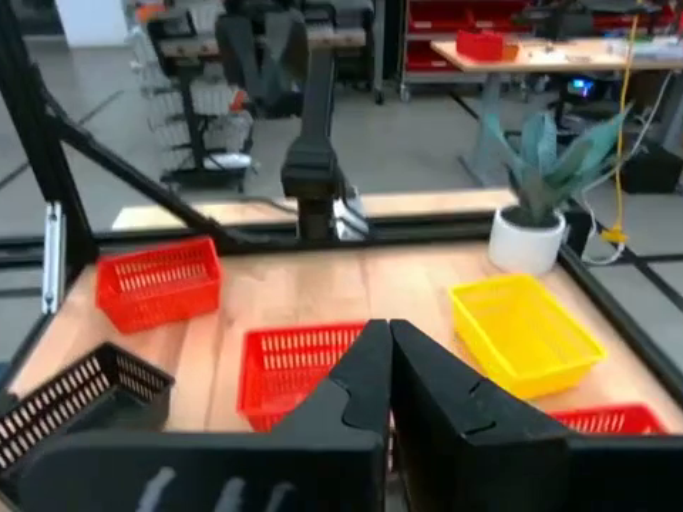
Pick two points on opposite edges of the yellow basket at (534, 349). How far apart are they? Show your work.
Physical span ~ 15.5 cm
Edge pixels: (469, 284), (569, 387)
Span in pixels = sqrt((569 - 469)**2 + (387 - 284)**2) = 144 px
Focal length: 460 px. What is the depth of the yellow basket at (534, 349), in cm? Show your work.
Distance = focal length * physical span / span in pixels = 460 * 15.5 / 144 = 49.5 cm
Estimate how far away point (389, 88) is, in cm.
448.5
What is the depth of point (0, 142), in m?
3.541
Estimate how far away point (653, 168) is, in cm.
268.9
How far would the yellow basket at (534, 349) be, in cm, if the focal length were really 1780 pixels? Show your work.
Distance = focal length * physical span / span in pixels = 1780 * 15.5 / 144 = 191.6 cm
